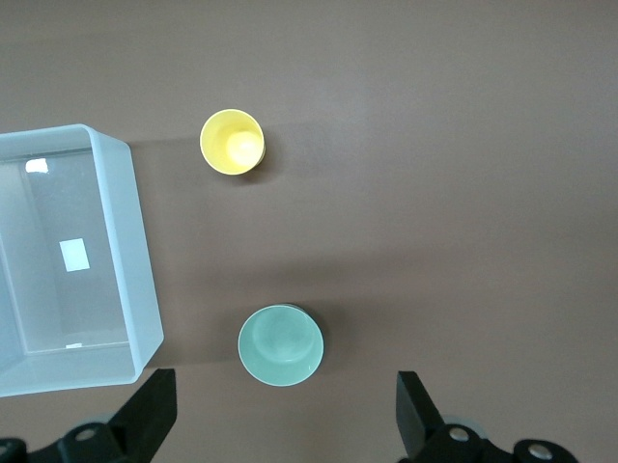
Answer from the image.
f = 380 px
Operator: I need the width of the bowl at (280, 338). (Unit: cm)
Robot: 12.1 cm
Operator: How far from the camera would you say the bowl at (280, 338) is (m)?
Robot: 0.570 m
